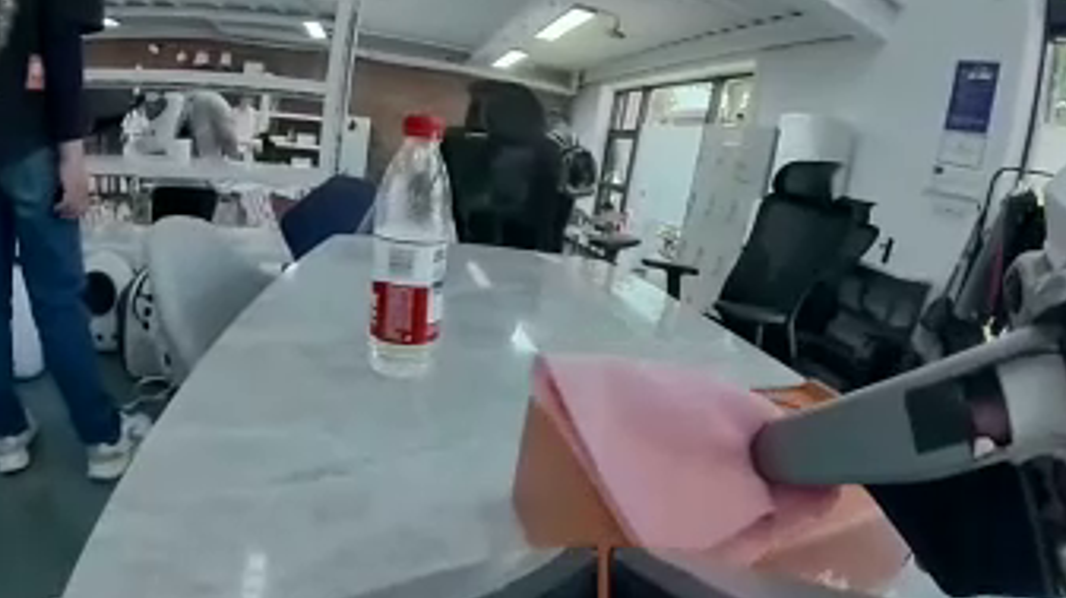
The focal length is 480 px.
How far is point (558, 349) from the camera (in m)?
0.547
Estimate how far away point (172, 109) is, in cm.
196.3
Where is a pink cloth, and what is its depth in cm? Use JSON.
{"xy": [665, 441], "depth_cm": 17.2}
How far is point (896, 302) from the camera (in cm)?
265.2
